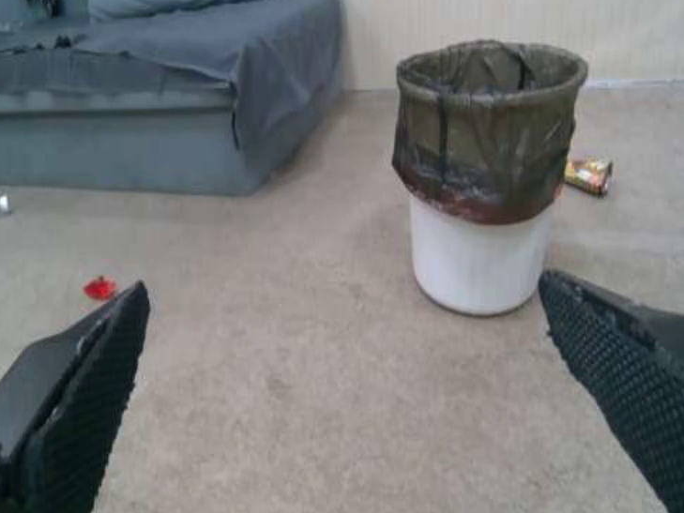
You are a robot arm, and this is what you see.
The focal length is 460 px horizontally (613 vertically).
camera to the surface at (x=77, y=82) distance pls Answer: 106.6 centimeters.
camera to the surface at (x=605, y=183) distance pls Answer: 98.4 centimeters.
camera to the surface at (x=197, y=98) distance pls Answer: 99.7 centimeters.
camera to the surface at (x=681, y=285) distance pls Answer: 73.3 centimeters.
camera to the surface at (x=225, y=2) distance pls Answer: 144.3 centimeters.
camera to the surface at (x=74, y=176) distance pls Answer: 121.5 centimeters.
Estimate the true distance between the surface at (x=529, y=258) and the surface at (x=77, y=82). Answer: 103.5 centimeters.
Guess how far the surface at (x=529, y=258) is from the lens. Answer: 68.2 centimeters.
